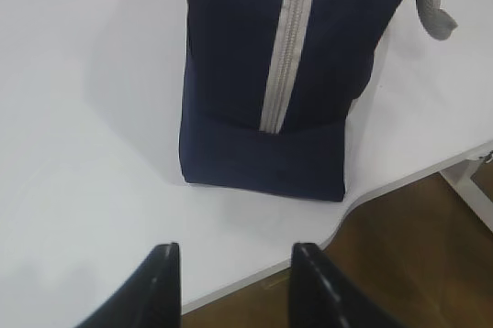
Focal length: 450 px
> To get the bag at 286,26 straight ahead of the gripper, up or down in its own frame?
Move the gripper up.
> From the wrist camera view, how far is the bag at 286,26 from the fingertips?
My estimate: 165 mm.
